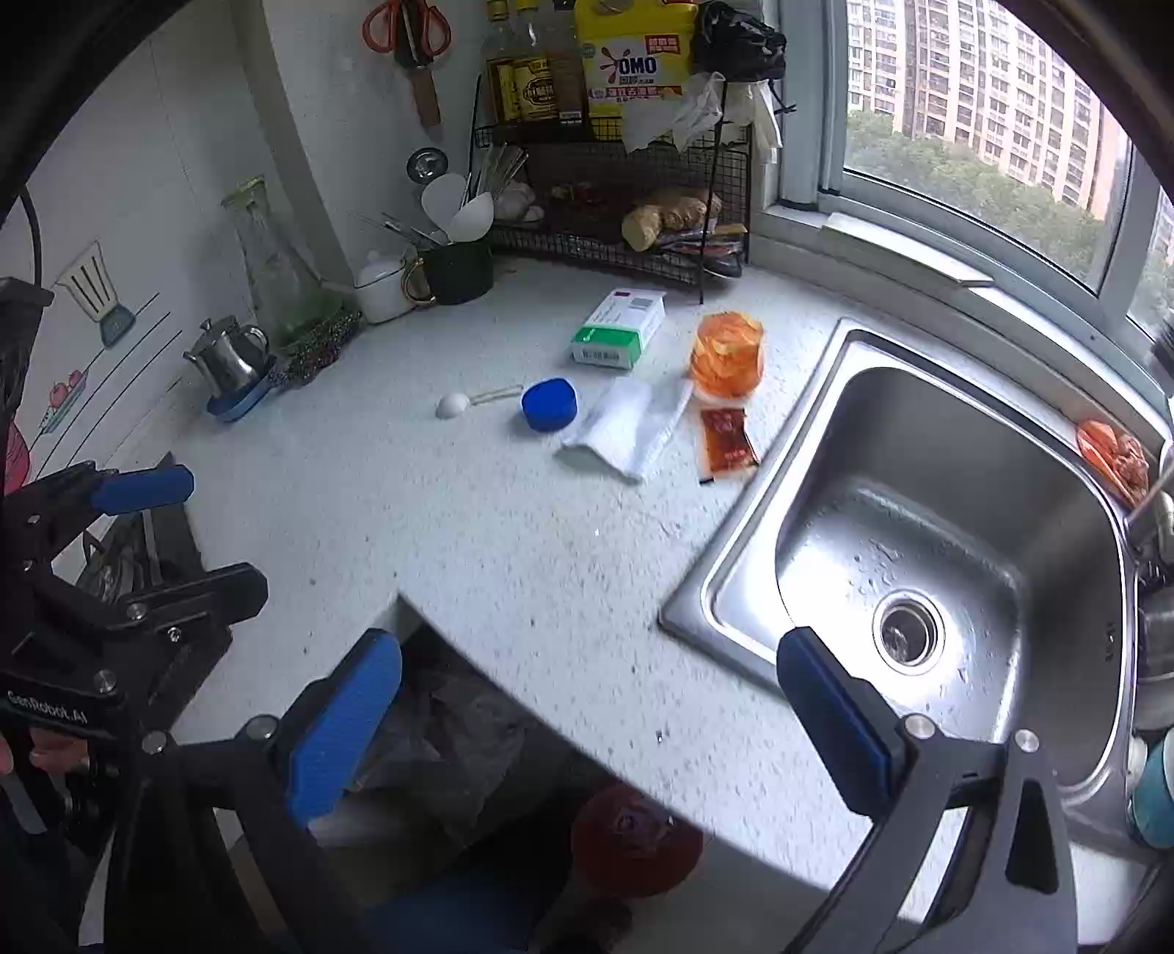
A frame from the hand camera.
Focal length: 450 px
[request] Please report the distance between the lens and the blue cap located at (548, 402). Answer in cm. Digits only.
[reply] 33.9
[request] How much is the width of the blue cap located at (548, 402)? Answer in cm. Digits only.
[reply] 4.2
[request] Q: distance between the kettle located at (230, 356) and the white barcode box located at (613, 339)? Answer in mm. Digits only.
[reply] 475
